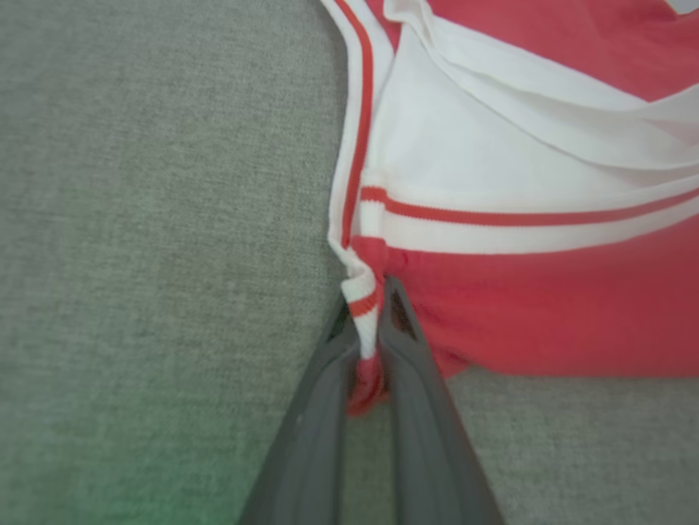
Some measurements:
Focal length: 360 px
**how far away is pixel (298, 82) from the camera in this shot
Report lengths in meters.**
0.128

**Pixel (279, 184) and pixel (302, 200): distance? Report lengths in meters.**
0.009

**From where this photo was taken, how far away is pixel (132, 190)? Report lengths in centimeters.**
10.2

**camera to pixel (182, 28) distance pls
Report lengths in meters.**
0.130

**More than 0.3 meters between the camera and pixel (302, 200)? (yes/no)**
no

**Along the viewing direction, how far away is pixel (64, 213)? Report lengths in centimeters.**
9.7

